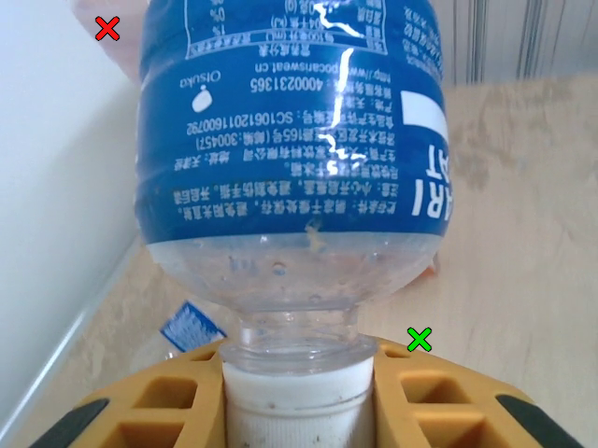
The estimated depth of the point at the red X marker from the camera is 25 cm.
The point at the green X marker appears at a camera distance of 34 cm.
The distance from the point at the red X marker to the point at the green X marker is 36 cm.
